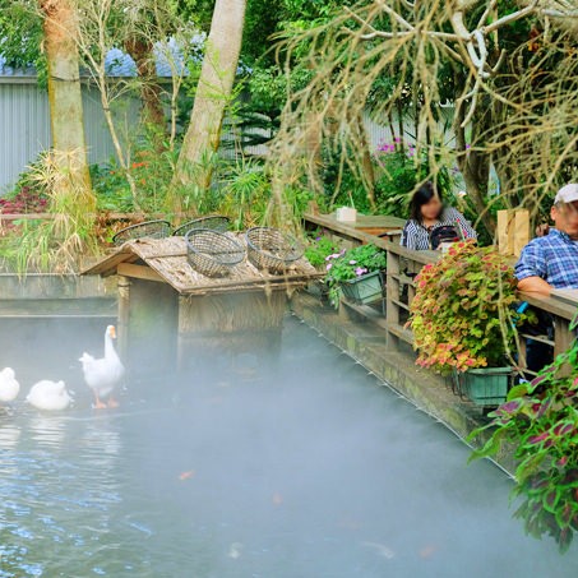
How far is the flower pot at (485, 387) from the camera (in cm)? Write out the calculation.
Edge pixels: (459, 383), (510, 383)
Real size ≈ 31.1 cm
Size in the image = 510 − 459 = 51 px
Focal length ≈ 1220 px
Depth = focal length × real size ÷ size in the image = 1220 × 31.1 ÷ 51 = 744.0 cm
